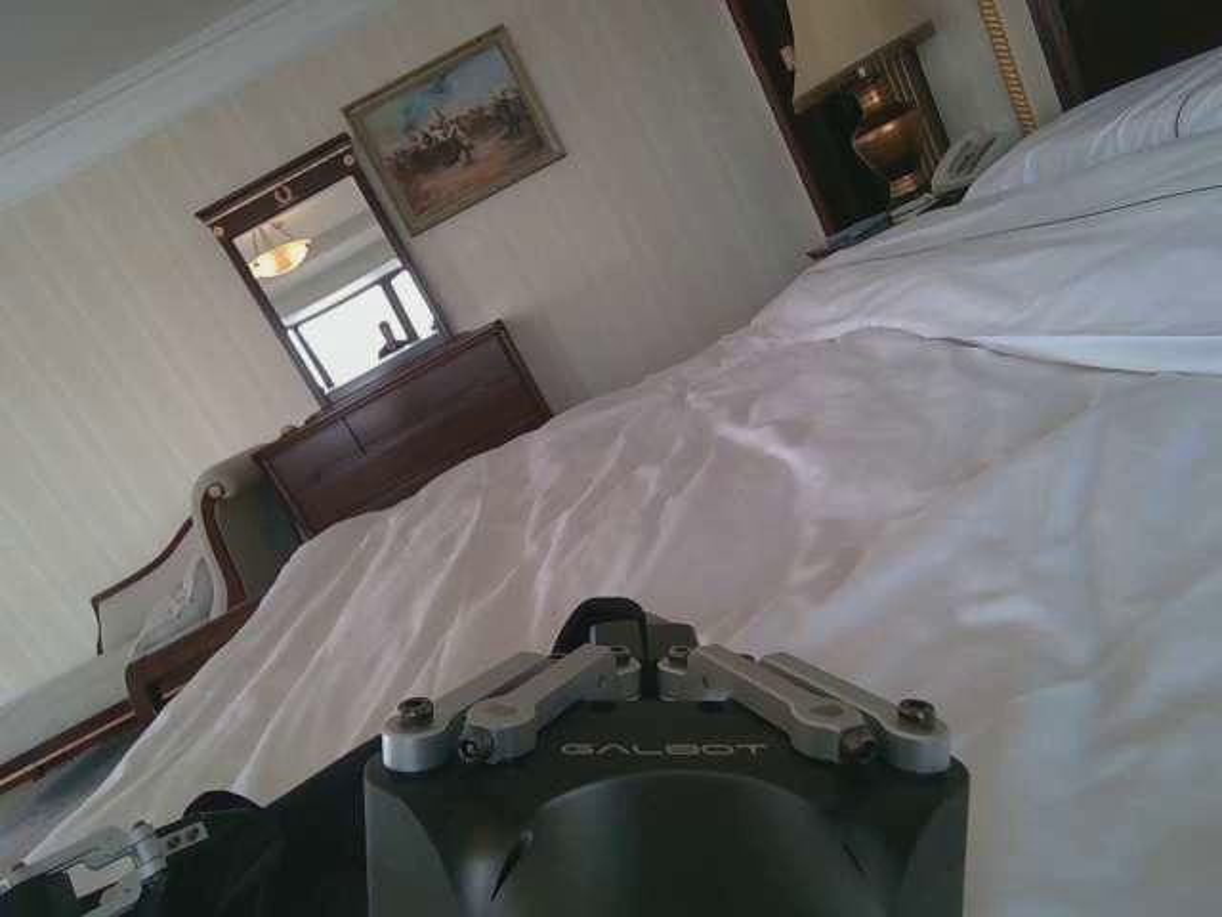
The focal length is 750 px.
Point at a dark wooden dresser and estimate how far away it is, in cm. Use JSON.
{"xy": [468, 396], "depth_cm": 302.1}
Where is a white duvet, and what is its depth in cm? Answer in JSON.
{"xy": [969, 526], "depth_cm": 45.3}
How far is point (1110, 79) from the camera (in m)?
1.679
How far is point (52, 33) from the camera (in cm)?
261.9
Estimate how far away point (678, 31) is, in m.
3.311
